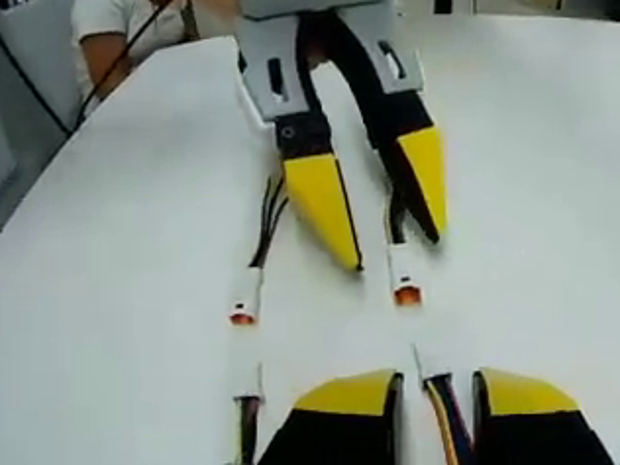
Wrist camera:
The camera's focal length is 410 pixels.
Tell which is farther away: the surface at (177,250) or the surface at (518,322).
[A] the surface at (518,322) [B] the surface at (177,250)
[B]
Which object has the greater depth, the surface at (238,405) or the surface at (269,301)?
[A] the surface at (269,301) [B] the surface at (238,405)
[A]
How much distance separates the camera from the surface at (208,454)?
[A] 39.9 centimeters [B] 71.2 centimeters [C] 12.5 centimeters [D] 22.4 centimeters
[C]
